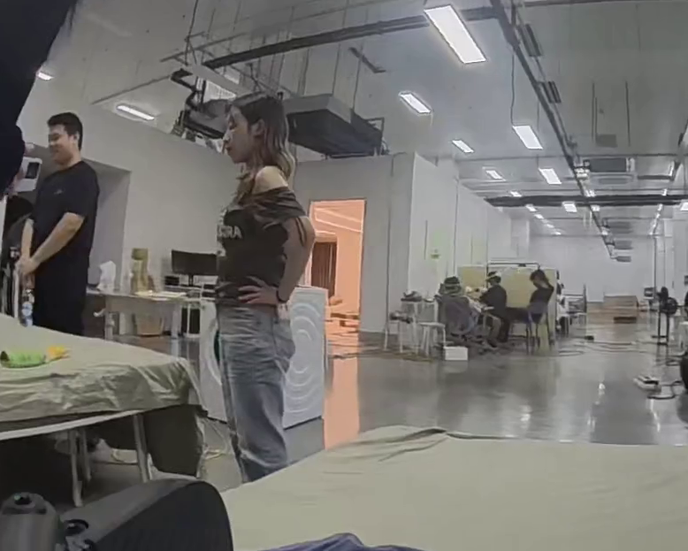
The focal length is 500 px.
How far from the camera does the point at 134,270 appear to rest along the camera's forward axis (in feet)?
10.67

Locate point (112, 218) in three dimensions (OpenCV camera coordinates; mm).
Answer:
(-3415, -747, 6996)

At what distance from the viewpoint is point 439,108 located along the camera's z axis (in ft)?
28.11

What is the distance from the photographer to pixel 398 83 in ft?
27.68

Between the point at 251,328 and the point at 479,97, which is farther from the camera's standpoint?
the point at 479,97

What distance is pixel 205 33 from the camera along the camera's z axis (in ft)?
26.36

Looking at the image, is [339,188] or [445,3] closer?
[445,3]

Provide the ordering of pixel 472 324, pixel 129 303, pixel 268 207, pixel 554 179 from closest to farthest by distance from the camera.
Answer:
pixel 268 207, pixel 129 303, pixel 472 324, pixel 554 179

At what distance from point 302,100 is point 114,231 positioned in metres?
3.30

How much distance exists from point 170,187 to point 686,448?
7747mm

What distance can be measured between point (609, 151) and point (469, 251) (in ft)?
10.01

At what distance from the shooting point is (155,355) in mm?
1797

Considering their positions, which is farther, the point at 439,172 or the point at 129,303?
the point at 439,172

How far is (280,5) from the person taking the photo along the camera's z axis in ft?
24.08

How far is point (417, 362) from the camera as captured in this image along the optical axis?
20.774 feet

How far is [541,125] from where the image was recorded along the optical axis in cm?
784.8

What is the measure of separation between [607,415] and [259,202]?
3.10 m

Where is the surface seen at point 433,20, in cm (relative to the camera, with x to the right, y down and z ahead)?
(73.3, -243.9, 438.1)

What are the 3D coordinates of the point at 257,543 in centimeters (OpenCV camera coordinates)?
(-15.1, 38.6, 68.6)

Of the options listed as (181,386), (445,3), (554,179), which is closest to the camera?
(181,386)

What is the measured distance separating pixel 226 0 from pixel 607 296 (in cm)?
780.0

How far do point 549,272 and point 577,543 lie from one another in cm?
733.5

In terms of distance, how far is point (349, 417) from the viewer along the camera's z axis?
137.75 inches
